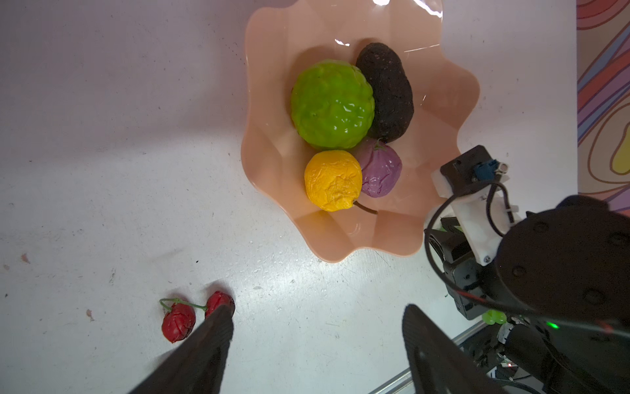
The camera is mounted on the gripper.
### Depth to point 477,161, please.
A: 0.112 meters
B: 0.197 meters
B: 0.197 meters

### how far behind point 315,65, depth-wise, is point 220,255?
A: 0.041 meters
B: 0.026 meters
A: 0.041 meters

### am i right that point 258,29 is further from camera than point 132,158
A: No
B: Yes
A: No

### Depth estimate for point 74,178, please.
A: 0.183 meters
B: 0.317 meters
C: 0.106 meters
A: 0.183 meters

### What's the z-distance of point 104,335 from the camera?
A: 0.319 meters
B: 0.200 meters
B: 0.200 meters

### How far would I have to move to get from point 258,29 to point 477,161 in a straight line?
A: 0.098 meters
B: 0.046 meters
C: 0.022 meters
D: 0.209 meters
D: 0.209 meters

